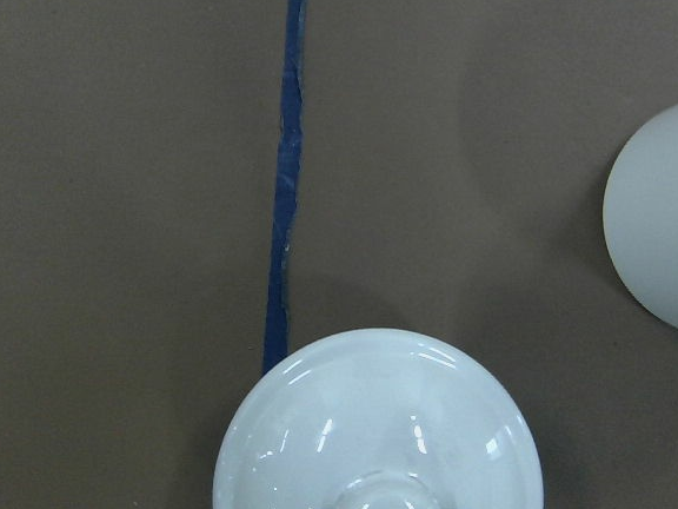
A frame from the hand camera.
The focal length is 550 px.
Depth reading at the point at column 58, row 376? (Unit: meters) Just the number.
Answer: 0.218
Judging from the image, how far is the point at column 353, row 288 from the point at column 217, row 127? (Unit: meters) Just the number.
Answer: 0.085
Estimate the camera's range to the point at column 599, row 374. (Unit: meters) Just the number.
Answer: 0.223
What is the depth value of the point at column 617, row 84? (Unit: meters) Just the number.
Answer: 0.224
How far is the point at column 414, row 19 from the point at column 617, row 84? (Unit: meters) Just the number.
Answer: 0.088
